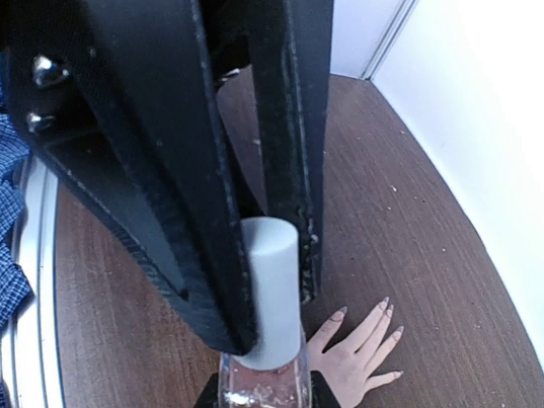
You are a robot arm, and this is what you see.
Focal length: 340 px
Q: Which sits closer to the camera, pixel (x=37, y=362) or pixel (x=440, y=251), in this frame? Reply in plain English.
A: Closer: pixel (x=37, y=362)
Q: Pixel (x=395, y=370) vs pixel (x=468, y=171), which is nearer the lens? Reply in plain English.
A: Closer: pixel (x=395, y=370)
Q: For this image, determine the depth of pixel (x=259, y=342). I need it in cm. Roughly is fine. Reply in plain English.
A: Pixel (x=259, y=342) sits about 7 cm away.
